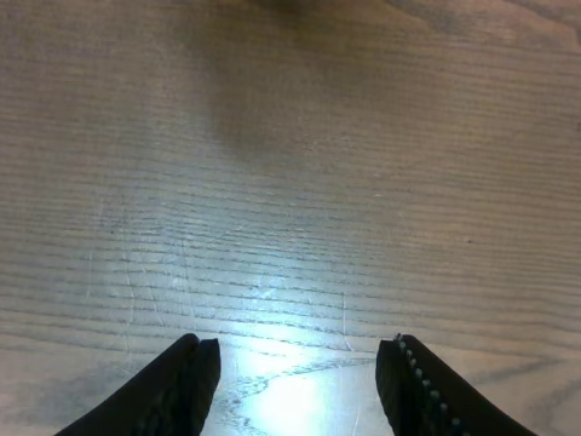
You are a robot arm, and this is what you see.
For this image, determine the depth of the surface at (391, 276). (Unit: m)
0.220

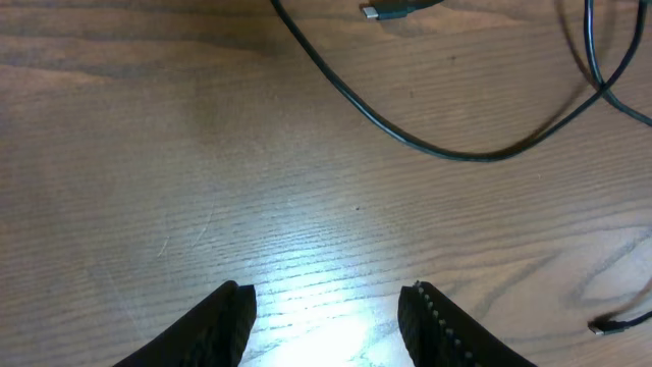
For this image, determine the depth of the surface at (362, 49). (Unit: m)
0.210

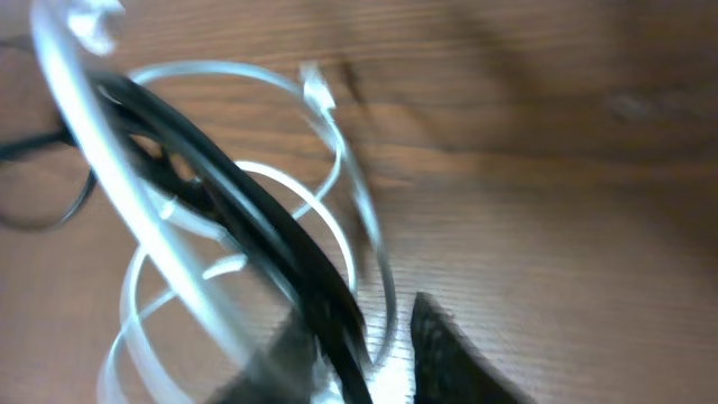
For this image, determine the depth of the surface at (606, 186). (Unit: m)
0.184

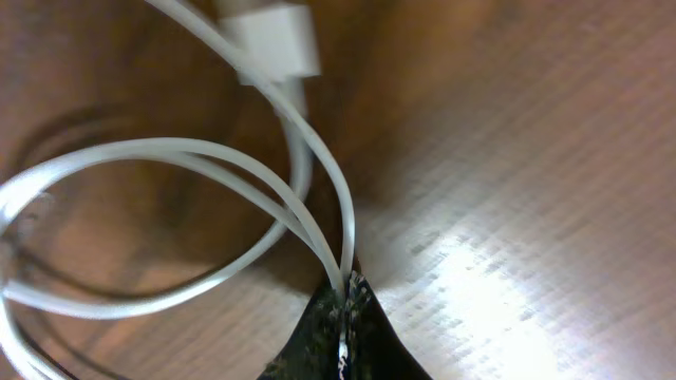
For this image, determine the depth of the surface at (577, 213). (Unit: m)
0.085

